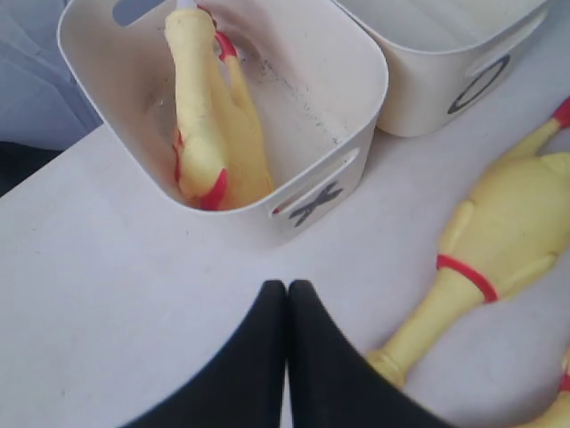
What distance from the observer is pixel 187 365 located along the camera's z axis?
14.91 inches

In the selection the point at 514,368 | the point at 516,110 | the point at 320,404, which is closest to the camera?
the point at 320,404

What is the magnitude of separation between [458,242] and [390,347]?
0.310 feet

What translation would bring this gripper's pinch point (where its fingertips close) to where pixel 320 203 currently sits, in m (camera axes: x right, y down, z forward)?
(0.028, -0.024, 0.244)

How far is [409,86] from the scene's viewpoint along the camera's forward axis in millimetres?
336

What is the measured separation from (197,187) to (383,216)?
17.6 centimetres

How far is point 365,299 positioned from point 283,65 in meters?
0.249

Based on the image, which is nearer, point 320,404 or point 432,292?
point 320,404

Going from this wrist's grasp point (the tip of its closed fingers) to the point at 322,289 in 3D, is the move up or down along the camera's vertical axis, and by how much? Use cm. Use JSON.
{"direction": "down", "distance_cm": 5.2}

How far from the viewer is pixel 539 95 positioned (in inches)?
16.89

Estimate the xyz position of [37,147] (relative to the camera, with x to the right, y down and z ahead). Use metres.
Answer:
(-0.404, -0.076, 0.727)

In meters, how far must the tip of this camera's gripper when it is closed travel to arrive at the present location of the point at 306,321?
0.028

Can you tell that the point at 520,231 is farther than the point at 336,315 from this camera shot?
No

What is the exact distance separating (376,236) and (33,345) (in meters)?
0.326

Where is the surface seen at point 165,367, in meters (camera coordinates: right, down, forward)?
(-0.102, 0.149, 0.380)

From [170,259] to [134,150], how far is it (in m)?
0.145

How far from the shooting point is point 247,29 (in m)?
0.457

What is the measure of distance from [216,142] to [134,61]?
161 millimetres

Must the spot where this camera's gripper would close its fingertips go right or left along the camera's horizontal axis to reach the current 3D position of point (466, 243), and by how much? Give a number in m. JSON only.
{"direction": "right", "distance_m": 0.136}

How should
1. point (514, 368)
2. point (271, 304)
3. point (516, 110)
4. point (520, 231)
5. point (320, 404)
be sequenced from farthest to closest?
point (516, 110), point (514, 368), point (520, 231), point (271, 304), point (320, 404)

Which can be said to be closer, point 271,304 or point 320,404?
point 320,404

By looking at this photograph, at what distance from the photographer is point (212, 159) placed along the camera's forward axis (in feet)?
1.040

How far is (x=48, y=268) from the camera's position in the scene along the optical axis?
0.427 meters

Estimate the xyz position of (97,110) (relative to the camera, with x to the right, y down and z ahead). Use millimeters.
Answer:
(-129, -58, 306)

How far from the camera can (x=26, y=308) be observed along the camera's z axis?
41.5 cm

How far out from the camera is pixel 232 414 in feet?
0.199

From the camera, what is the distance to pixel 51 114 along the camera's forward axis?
63.8 centimetres
